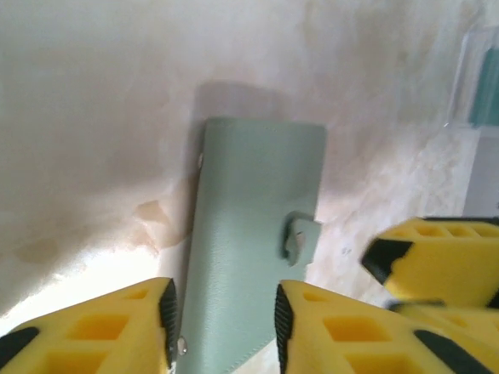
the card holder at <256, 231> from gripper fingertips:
4 centimeters
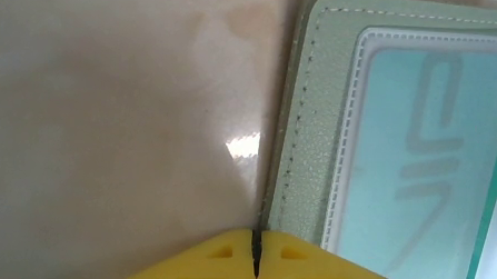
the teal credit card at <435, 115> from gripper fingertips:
5 centimeters
